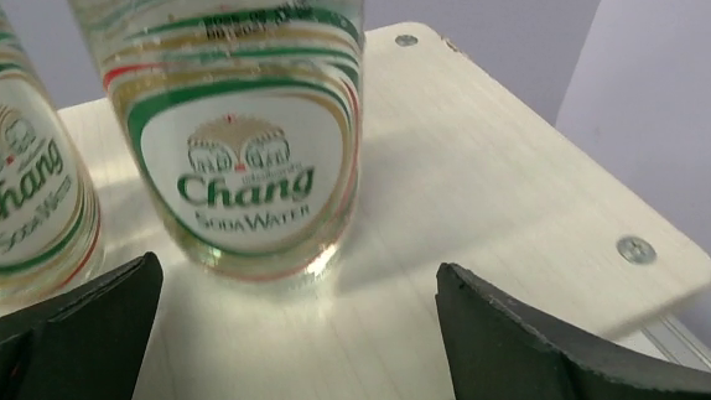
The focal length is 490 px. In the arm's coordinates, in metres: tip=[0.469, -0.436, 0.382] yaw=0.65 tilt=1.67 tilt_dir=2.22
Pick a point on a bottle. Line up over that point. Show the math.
Bottle: pixel (221, 21)
Where the gripper would land: (297, 271)
Offset right in the image ~ -0.010 m
Offset up in the image ~ -0.005 m, after correcting for the viewing angle (in raw pixels, the point is above the landing spot)
Image right, in the arm's axes = (cos(yaw), sin(yaw)) = (cos(0.65), sin(0.65)) = (0.796, 0.605)
Image up, in the arm's axes = (-sin(yaw), cos(yaw)) = (-0.605, 0.796)
Move = offset right * image right + offset up * image up = -0.010 * (0.796, 0.605) + (-0.005) * (-0.605, 0.796) = (-0.005, -0.010) m
New position = tip + move = (0.469, -0.436) + (-0.005, -0.010) = (0.464, -0.446) m
Length of the move = sqrt((-0.005)**2 + (-0.010)**2) = 0.011 m
Lined up before moving (within 0.02 m)? 0.011 < 0.02, so yes
